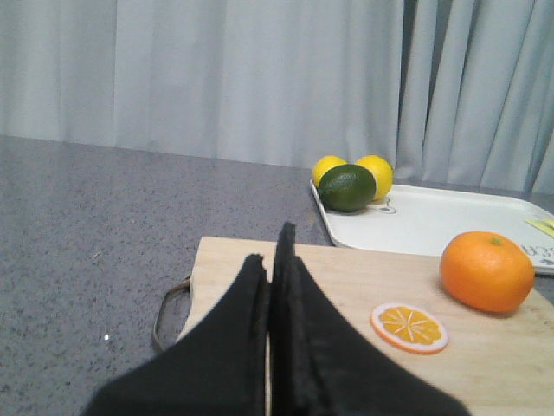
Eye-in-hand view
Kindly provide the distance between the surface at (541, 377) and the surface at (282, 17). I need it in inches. about 24.0 inches
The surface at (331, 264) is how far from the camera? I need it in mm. about 405 millimeters
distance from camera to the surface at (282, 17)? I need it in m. about 0.708 meters
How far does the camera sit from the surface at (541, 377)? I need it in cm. about 29.1 centimeters
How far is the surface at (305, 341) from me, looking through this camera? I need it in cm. about 7.3 centimeters
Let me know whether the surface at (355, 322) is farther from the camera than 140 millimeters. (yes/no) yes
